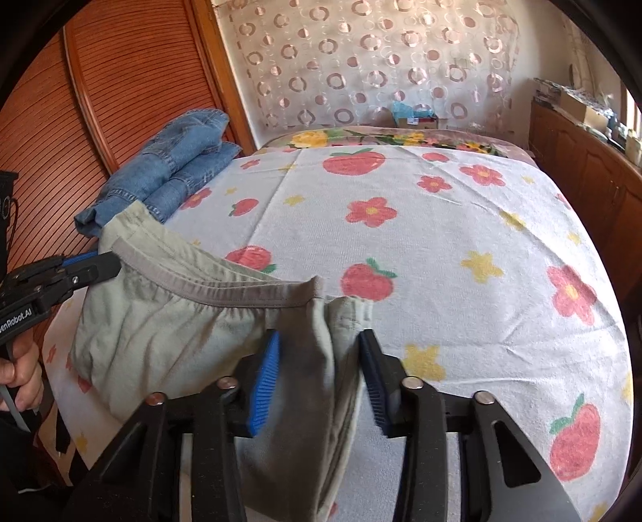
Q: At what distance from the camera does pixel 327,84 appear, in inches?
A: I'd say 60.8 in.
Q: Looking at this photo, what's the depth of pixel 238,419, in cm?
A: I'd say 6.4 cm.
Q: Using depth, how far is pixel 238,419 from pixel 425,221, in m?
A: Roughly 0.194 m in a straight line.
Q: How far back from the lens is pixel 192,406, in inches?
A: That's 2.7 in.
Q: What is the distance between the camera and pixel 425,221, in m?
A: I'd estimate 0.196 m.
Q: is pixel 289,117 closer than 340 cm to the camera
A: Yep
